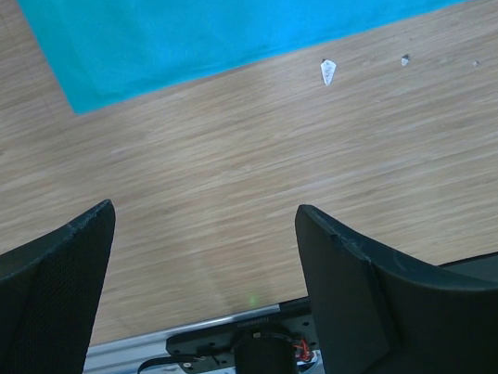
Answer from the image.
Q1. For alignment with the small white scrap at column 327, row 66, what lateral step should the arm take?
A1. Right 2.9 inches.

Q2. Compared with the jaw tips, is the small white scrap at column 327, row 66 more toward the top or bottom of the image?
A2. Top.

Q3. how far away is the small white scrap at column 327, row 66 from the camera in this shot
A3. 8.7 inches.

